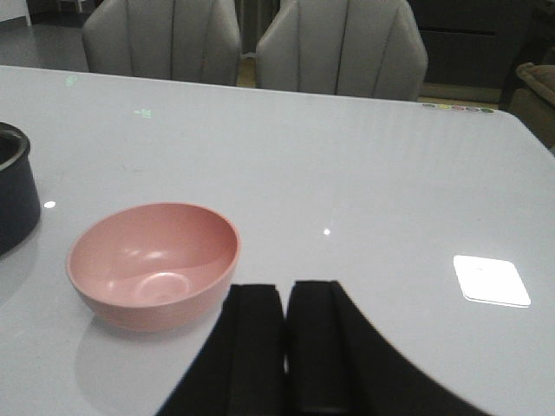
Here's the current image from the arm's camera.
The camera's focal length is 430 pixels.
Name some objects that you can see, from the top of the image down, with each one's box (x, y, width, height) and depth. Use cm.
gray chair: [256, 0, 172, 101], 119.5 cm
gray chair: [83, 0, 157, 85], 130.3 cm
brown cushion: [516, 62, 39, 44], 137.1 cm
gray chair: [508, 62, 47, 87], 137.8 cm
black pot: [0, 123, 41, 132], 41.4 cm
pink bowl: [67, 203, 173, 129], 39.0 cm
white square marker: [454, 255, 77, 53], 42.3 cm

